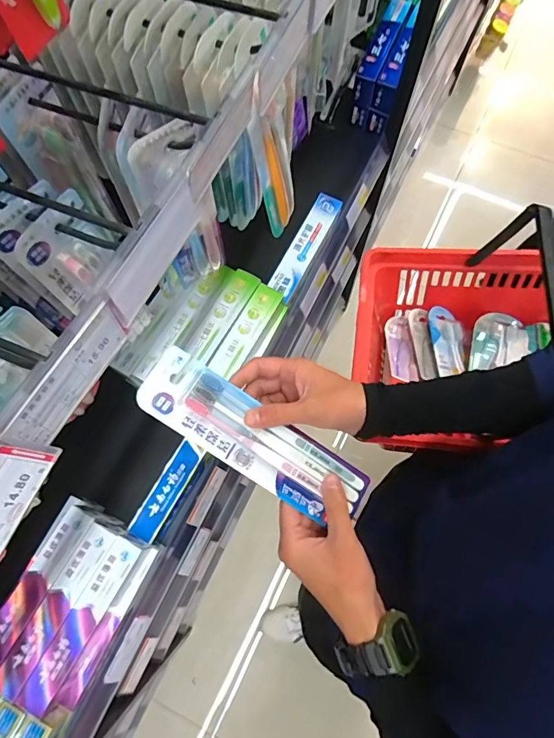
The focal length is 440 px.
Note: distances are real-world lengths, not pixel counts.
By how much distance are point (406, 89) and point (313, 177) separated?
24.1 centimetres

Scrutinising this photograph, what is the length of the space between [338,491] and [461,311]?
44.3cm

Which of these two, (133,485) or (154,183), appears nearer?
(154,183)

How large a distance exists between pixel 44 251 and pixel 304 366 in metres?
0.232

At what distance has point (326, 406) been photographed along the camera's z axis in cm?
38.6

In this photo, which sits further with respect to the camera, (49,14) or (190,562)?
(190,562)

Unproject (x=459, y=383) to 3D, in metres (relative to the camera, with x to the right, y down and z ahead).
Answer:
(0.171, 0.014, 0.412)

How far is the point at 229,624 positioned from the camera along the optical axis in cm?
136.2

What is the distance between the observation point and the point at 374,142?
2.979ft

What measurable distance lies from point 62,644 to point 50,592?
0.207 ft

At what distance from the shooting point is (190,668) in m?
1.302

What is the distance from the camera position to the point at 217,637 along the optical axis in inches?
52.97

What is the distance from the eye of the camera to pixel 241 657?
128.7 cm

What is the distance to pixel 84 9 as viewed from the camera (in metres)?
0.405

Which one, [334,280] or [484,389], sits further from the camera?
[334,280]

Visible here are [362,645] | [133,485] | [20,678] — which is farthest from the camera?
[133,485]

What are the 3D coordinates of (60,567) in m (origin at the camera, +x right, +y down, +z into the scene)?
(-0.282, 0.258, 0.574)

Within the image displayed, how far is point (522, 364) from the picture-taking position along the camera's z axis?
0.424 metres

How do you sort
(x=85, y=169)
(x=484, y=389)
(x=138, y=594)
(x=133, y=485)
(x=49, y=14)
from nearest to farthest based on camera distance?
(x=49, y=14)
(x=484, y=389)
(x=85, y=169)
(x=138, y=594)
(x=133, y=485)

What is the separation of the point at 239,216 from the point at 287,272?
8.19 inches

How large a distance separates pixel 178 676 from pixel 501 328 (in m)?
1.298

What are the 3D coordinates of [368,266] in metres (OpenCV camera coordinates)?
(0.132, -0.149, 0.637)

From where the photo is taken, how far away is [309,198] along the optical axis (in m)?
1.002
